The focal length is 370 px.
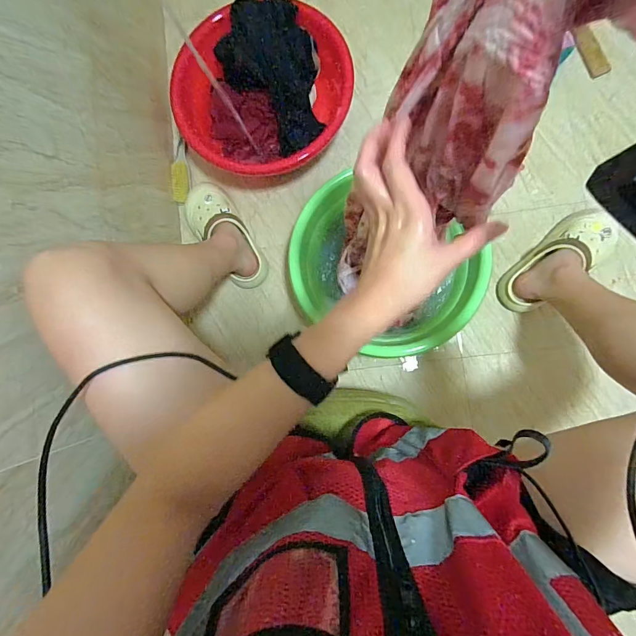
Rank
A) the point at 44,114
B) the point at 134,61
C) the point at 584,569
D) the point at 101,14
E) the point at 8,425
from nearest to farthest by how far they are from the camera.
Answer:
the point at 584,569 → the point at 8,425 → the point at 44,114 → the point at 101,14 → the point at 134,61

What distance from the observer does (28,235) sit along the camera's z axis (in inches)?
16.83

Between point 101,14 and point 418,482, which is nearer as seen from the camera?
point 418,482

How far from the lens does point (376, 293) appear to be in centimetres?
29.1

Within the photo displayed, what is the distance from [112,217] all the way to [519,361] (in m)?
0.81

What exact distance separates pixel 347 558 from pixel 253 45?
33.40 inches

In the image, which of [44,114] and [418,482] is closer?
[418,482]

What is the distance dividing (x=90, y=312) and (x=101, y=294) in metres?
0.02

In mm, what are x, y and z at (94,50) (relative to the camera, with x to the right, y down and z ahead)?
(-374, -447, 621)

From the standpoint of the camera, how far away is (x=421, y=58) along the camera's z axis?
26.2 cm

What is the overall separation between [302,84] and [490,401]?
76.7 cm

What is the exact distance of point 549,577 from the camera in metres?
0.27

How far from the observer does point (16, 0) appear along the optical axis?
0.46m

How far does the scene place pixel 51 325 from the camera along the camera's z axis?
0.35m

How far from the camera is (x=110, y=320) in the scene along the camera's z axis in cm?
36.9

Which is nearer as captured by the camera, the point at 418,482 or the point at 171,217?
the point at 418,482

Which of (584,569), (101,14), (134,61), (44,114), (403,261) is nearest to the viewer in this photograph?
(403,261)

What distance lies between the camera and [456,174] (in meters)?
0.32

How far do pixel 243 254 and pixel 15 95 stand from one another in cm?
40.7

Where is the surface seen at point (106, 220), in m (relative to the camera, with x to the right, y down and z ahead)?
(-0.330, -0.153, 0.580)

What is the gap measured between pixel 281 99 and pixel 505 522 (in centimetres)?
81.3

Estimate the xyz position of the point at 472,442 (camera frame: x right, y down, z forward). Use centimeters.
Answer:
(16.9, 13.6, 40.5)

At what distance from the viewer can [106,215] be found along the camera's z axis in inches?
22.82
